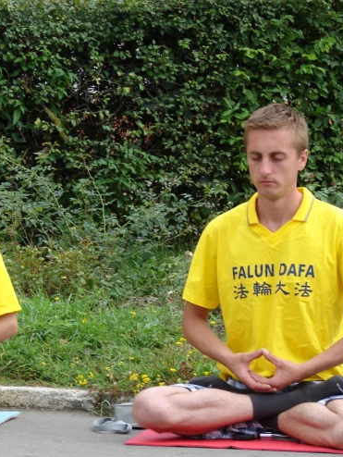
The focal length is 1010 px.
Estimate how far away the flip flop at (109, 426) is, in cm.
548.4
